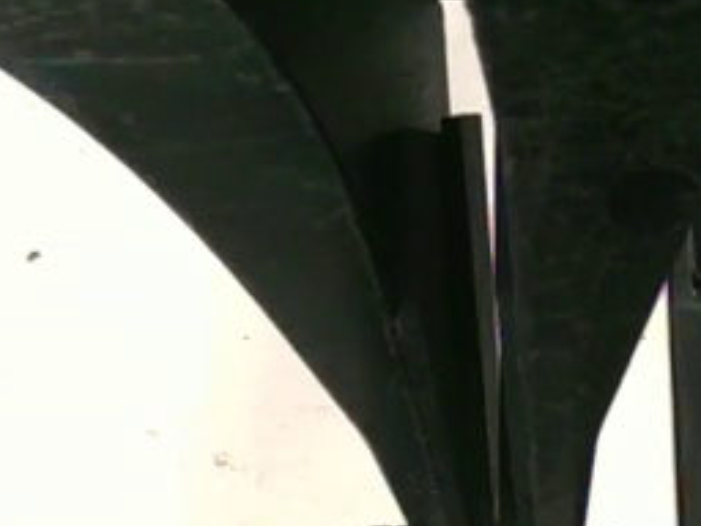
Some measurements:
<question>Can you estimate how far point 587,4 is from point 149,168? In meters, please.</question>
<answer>Straight line: 0.042 meters.</answer>
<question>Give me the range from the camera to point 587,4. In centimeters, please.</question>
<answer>About 7.2 centimeters.</answer>
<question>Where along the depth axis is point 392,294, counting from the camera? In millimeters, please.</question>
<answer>About 113 millimeters from the camera.</answer>
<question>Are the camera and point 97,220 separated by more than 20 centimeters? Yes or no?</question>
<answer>Yes.</answer>
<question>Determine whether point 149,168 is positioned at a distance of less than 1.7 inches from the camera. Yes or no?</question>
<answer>No.</answer>
